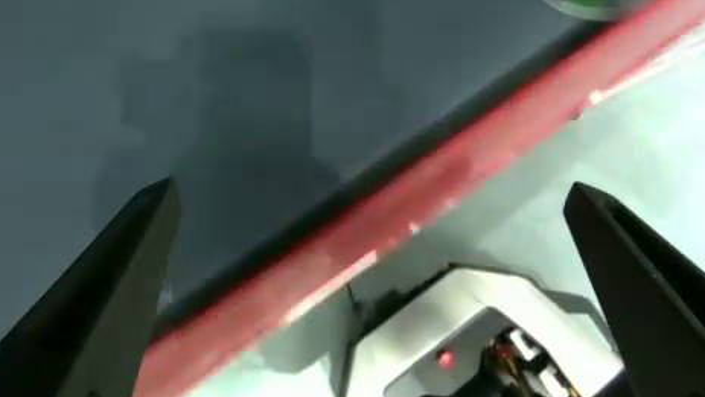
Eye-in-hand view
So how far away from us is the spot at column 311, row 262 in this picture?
Looking through the camera, the spot at column 311, row 262 is about 17.9 centimeters away.
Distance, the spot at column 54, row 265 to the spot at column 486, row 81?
distance from the spot at column 54, row 265 to the spot at column 486, row 81 is roughly 16.6 centimeters
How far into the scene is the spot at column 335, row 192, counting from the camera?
From the viewpoint of this photo, the spot at column 335, row 192 is 17.8 centimeters away.
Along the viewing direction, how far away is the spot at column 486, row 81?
The spot at column 486, row 81 is at a depth of 18.9 centimeters.
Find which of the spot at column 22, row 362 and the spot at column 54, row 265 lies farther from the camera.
Between the spot at column 54, row 265 and the spot at column 22, row 362, the one that lies farther from the camera is the spot at column 54, row 265.
